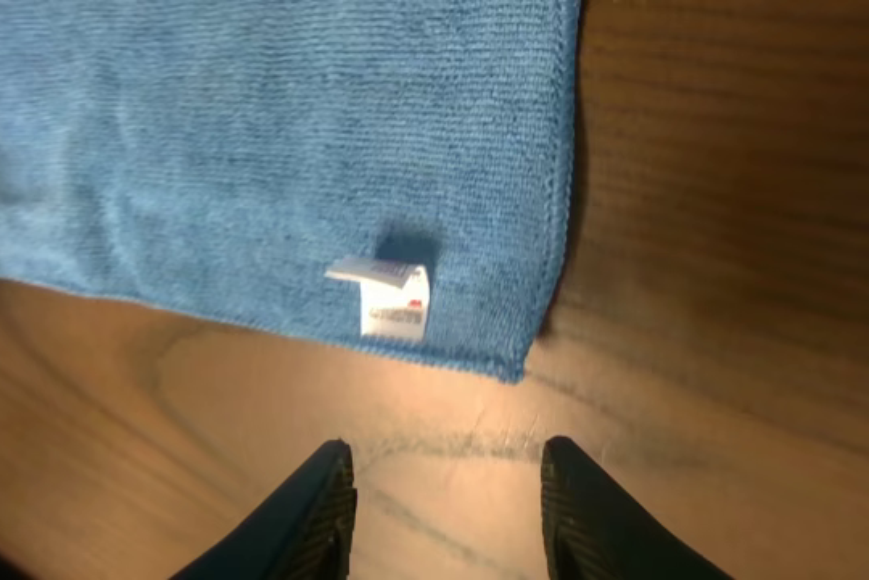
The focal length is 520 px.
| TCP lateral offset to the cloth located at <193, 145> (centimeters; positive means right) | -7.8 |
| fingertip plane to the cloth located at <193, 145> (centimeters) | 9.4 |
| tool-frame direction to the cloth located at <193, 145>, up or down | up |
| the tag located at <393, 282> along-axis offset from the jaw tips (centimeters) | 4.8 |
